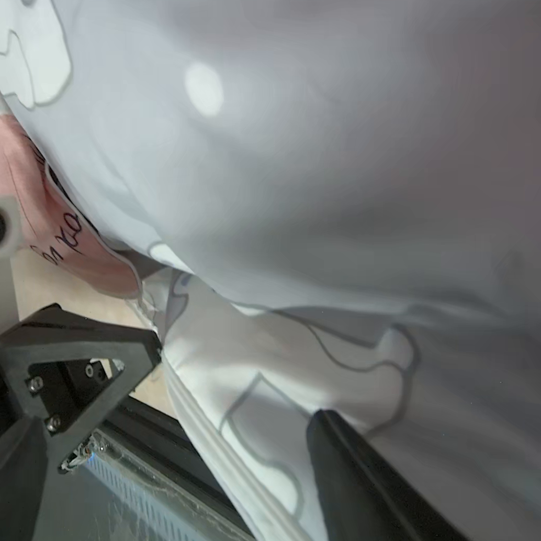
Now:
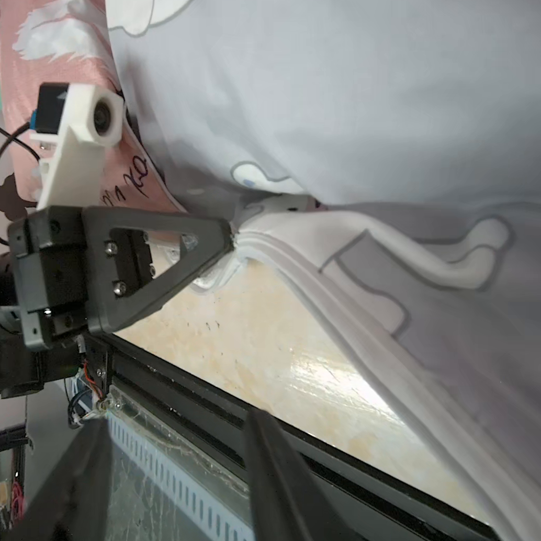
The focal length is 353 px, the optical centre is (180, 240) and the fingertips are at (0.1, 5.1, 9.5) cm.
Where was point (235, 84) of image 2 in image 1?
[125, 177]
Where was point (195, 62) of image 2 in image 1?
[87, 146]
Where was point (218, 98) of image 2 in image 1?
[115, 183]
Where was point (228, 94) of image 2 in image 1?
[123, 183]
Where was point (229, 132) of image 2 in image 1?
[136, 214]
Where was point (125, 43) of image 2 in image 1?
[22, 111]
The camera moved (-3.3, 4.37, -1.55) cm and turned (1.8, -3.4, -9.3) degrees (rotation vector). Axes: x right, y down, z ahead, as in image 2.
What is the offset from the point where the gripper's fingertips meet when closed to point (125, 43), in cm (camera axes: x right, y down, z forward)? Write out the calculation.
Match in image 1: (22, 111)
Lens distortion: small, but non-square pixels can throw off triangulation
Estimated depth ≈ 22.4 cm
Right of the camera ≈ -3.5 cm
Down from the camera ≈ -11.7 cm
Offset = (right, down, depth) − fingertips = (-3.5, -11.7, 22.4) − (0.1, 5.1, 9.5) = (-3.6, -16.8, 12.9) cm
Is that point where the fingertips would close? no
